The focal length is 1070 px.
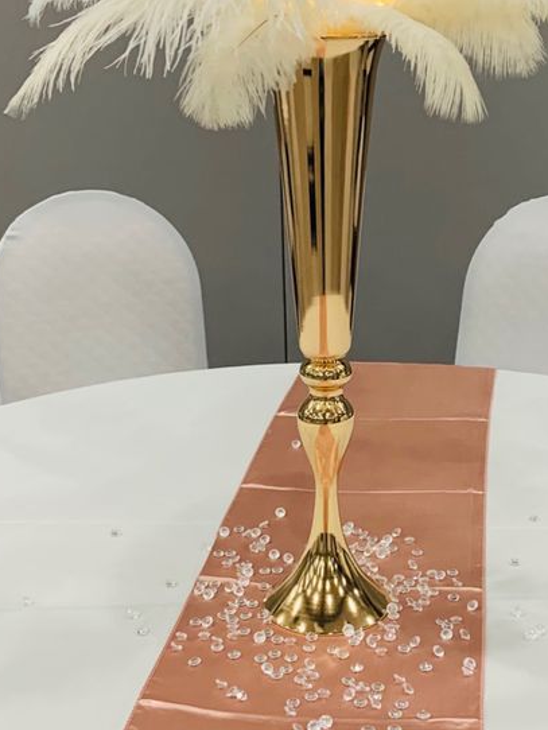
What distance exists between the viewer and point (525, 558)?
3.92ft

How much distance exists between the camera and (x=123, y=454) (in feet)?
4.83

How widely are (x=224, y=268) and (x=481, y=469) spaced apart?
164 centimetres

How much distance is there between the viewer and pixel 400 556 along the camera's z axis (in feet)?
3.95

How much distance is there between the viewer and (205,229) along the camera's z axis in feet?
9.49

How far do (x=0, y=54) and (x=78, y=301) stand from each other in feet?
3.76

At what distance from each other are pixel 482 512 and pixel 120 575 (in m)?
0.42

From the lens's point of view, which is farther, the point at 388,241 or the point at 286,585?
the point at 388,241

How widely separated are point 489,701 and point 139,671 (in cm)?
32

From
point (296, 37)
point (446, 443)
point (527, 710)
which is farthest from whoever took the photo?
point (446, 443)

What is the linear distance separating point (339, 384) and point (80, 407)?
0.67 m

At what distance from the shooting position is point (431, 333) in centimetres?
295

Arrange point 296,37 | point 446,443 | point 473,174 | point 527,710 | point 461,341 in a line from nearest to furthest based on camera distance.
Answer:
point 296,37 < point 527,710 < point 446,443 < point 461,341 < point 473,174

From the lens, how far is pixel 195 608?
3.75ft

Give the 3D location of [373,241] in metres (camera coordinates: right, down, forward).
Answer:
(0.27, -0.33, 2.86)

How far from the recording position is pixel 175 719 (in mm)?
985

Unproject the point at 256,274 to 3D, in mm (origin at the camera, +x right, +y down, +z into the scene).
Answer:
(-47, -248, 2922)

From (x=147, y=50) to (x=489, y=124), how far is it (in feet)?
6.72

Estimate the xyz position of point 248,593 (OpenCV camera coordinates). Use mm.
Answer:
(-26, 237, 1159)

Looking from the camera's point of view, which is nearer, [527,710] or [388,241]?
[527,710]

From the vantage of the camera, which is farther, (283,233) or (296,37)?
(283,233)

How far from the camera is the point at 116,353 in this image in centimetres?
198

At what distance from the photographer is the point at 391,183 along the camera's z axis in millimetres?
2797
